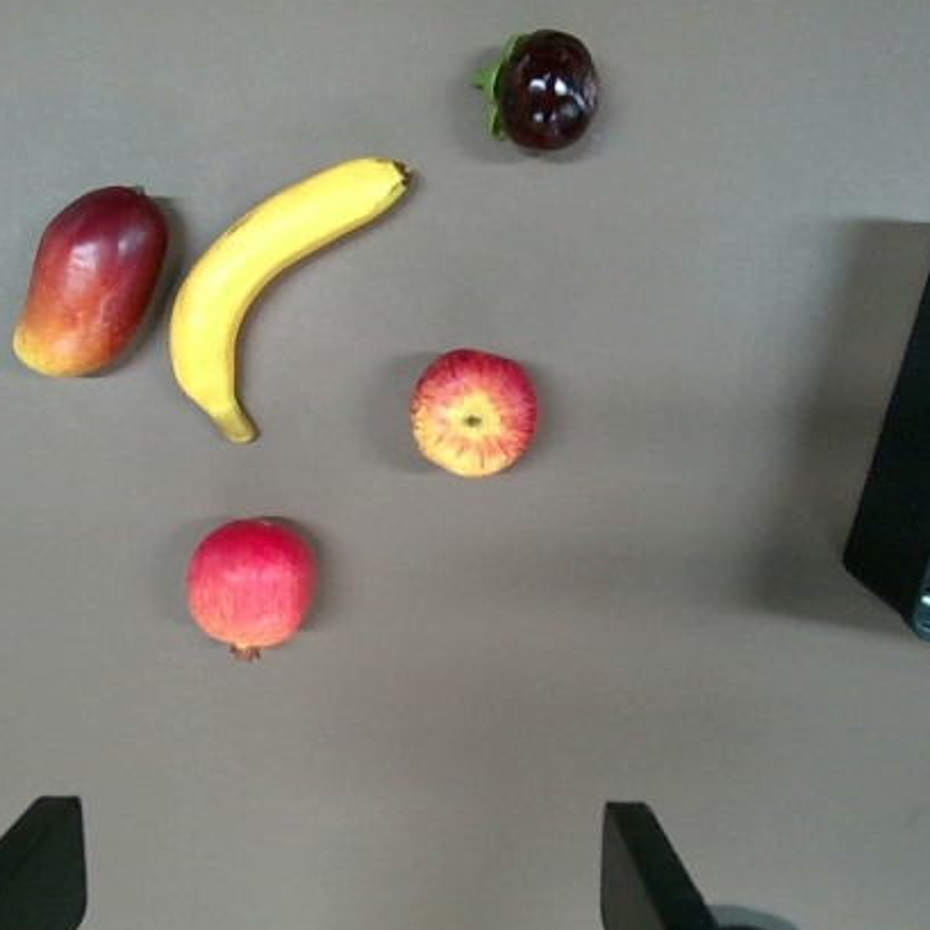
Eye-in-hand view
To slide the banana to the horizontal centre of the photo, which way should it move, right or left?
A. left B. right
Answer:
B
Which edge should a side-to-side scan start from, left or right, if the banana is meant to come after the apple?
A. left B. right
Answer:
B
